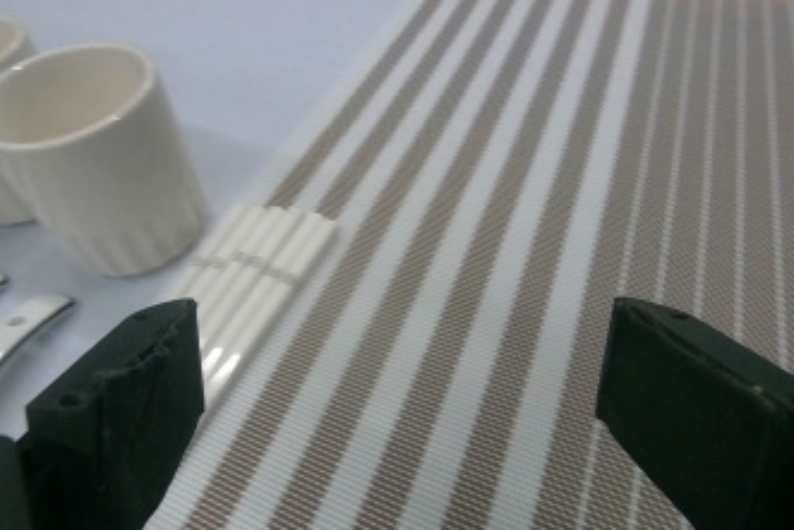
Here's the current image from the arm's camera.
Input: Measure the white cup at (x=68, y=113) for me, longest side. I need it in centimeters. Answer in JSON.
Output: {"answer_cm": 8.6}
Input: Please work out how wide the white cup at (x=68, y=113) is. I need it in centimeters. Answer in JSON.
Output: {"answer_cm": 5.7}
